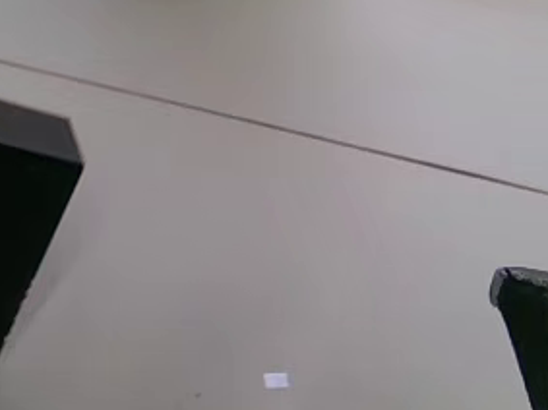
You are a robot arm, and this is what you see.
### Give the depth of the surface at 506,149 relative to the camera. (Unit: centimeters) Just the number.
29.2

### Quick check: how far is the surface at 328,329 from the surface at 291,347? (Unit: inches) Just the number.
0.5

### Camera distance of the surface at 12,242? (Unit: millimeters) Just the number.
140

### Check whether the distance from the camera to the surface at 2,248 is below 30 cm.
Yes.

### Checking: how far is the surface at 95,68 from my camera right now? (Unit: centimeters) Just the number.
30.7

